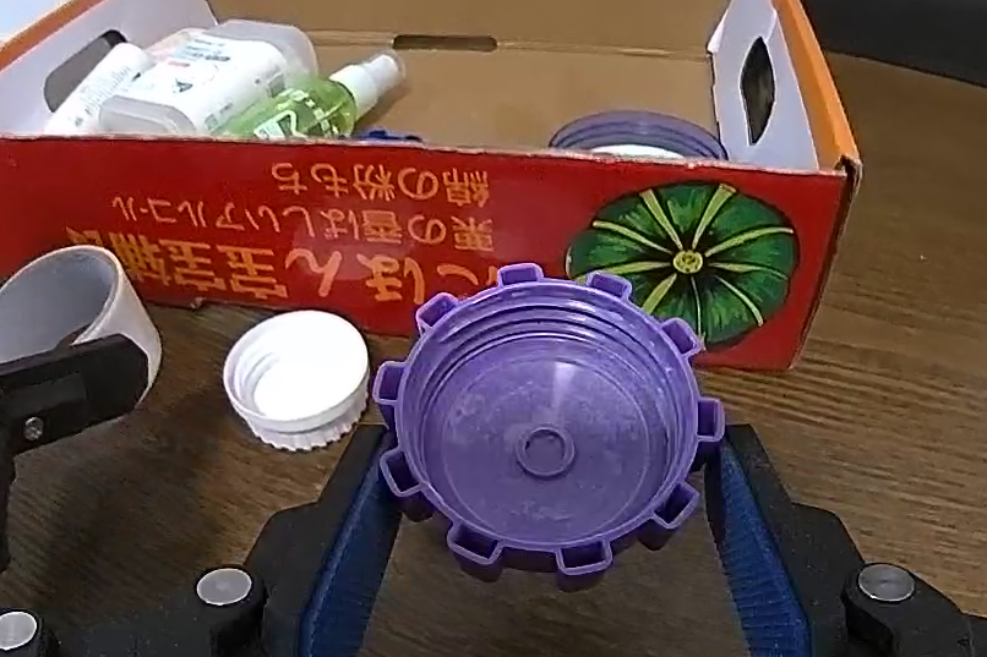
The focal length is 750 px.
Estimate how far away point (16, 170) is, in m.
0.198
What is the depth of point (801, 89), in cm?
21.9
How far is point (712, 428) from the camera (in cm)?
11.2
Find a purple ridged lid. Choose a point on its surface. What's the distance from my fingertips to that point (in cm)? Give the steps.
Where the fingertips would meet: pixel (561, 449), depth ≈ 12.9 cm
Purple ridged lid: pixel (549, 416), depth ≈ 11.7 cm
Ahead = object depth − fingertip depth = 11.7 − 12.9 = -1.2 cm
Right of the fingertips ≈ -0.2 cm
Down from the fingertips ≈ -0.9 cm
Straight-line distance = √(ahead² + right² + down²) = √((-1.2)² + (-0.2)² + (-0.9)²) = 1.5 cm
